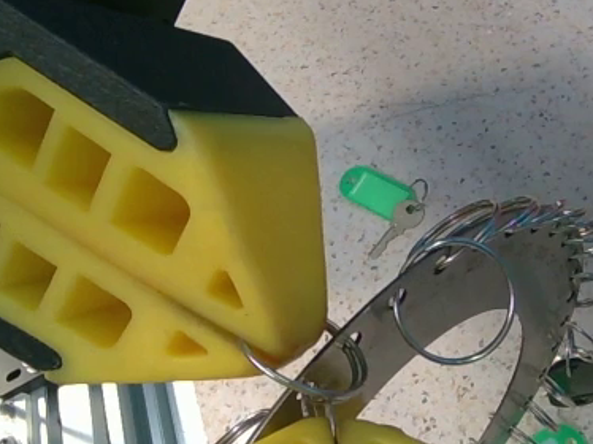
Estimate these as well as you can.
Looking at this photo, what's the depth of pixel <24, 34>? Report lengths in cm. 8.4 centimeters
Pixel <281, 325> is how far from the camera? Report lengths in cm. 9.1 centimeters
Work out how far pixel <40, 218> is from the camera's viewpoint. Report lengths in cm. 9.3 centimeters
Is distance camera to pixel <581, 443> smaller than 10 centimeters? No
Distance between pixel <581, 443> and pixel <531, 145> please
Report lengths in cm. 15.7 centimeters
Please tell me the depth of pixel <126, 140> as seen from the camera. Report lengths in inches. 3.4 inches
